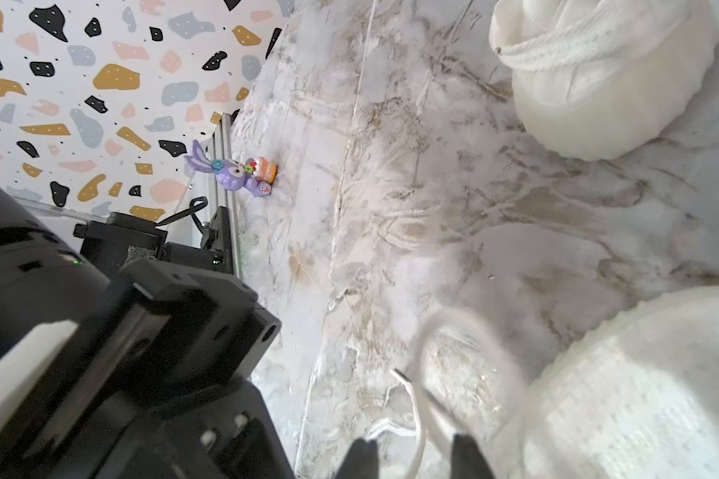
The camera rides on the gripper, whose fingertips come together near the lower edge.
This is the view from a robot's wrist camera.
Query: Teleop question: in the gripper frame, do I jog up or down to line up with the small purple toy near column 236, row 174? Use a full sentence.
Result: To aim directly at the small purple toy near column 236, row 174, the end effector must shift, in its own frame, down.
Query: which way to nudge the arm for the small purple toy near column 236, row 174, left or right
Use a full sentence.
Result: To bring the tool in line with the small purple toy near column 236, row 174, nudge it left.
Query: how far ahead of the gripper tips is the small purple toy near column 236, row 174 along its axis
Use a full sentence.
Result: Moving straight along its axis, the tool tip reaches the level of the small purple toy near column 236, row 174 after 35.5 centimetres.
